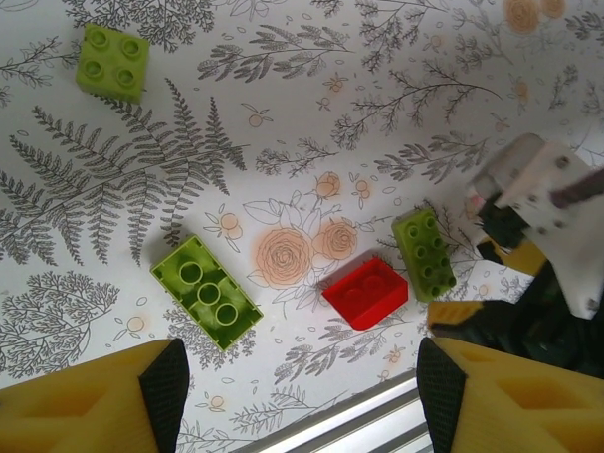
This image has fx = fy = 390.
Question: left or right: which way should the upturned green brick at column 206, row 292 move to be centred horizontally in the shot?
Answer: Right.

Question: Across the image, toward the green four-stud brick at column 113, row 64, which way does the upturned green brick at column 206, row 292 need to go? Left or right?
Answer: Left.

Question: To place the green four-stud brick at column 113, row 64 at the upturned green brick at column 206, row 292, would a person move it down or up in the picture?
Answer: Down.

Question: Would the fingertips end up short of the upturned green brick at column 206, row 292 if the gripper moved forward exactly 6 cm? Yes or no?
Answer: Yes.

